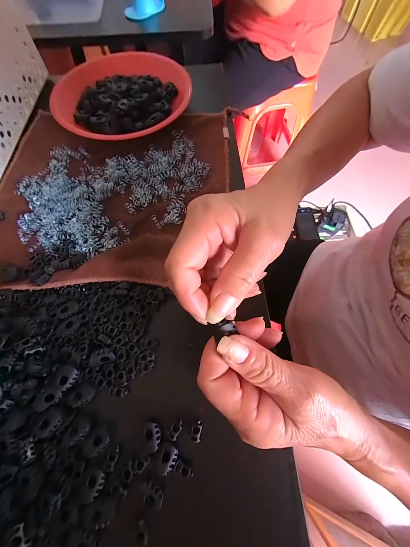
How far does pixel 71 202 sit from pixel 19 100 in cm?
19.5

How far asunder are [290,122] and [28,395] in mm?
1432

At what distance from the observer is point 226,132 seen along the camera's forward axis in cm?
29.6

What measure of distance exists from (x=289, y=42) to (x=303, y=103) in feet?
0.96

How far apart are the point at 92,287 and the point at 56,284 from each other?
0.111ft

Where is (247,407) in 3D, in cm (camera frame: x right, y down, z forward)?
(2.6, 8.2, 12.8)

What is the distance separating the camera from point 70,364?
0.19m

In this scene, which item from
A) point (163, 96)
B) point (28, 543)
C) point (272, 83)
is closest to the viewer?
point (28, 543)

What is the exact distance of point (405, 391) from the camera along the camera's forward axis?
0.22 meters

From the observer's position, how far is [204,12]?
65.8cm

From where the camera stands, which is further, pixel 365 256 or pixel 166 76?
pixel 166 76

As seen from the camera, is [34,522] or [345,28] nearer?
[34,522]

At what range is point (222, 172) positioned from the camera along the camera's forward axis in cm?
27.7

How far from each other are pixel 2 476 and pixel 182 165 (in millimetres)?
341

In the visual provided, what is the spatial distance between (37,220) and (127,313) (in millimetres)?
161

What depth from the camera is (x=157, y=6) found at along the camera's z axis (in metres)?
0.43

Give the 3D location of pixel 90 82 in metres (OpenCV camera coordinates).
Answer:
(-0.180, -0.300, 0.326)

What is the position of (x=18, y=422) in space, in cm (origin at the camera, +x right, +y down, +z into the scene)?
(-15.1, 12.1, 16.8)

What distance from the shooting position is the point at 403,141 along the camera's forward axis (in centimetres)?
22.9

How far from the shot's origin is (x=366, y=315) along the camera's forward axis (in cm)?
24.8

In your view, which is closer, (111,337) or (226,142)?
(111,337)

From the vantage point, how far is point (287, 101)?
82.8 centimetres

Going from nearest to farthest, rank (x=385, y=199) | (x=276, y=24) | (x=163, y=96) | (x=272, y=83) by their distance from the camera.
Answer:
1. (x=163, y=96)
2. (x=276, y=24)
3. (x=272, y=83)
4. (x=385, y=199)
